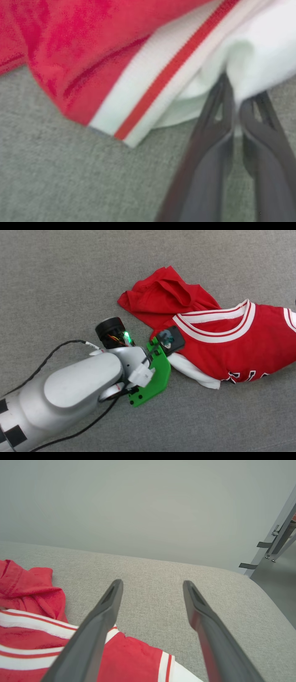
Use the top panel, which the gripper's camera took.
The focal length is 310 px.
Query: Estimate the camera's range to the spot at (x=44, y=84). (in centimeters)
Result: Depth: 11 centimeters.
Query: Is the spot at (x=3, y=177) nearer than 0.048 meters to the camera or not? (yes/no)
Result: No
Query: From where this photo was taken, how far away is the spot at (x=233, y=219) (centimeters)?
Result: It's roughly 11 centimeters from the lens.
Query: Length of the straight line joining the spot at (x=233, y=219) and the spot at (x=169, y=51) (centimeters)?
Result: Around 6 centimeters.
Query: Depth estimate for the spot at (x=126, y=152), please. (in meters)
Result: Approximately 0.11 meters.
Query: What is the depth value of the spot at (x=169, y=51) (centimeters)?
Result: Roughly 10 centimeters.
